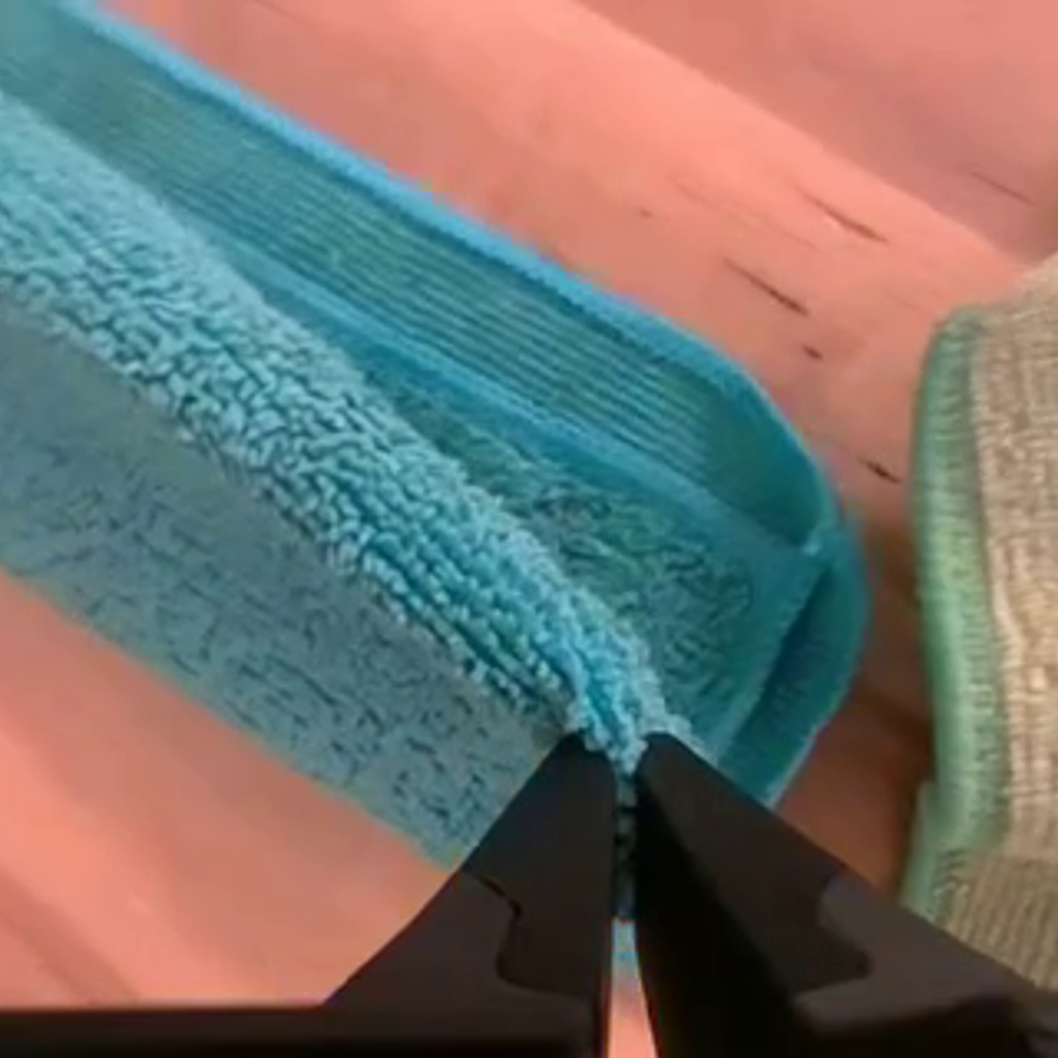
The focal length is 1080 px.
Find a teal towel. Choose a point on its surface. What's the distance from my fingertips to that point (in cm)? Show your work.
Where the fingertips would meet: pixel (628, 783), depth ≈ 10.9 cm
Teal towel: pixel (209, 398), depth ≈ 14.9 cm
Ahead = object depth - fingertip depth = 14.9 - 10.9 = 4.0 cm
Right of the fingertips ≈ -5.4 cm
Down from the fingertips ≈ -4.7 cm
Straight-line distance = √(ahead² + right² + down²) = √(4.0² + (-5.4)² + (-4.7)²) = 8.2 cm
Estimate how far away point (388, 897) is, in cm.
17.0
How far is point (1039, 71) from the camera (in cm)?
14.2
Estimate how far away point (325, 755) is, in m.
0.162
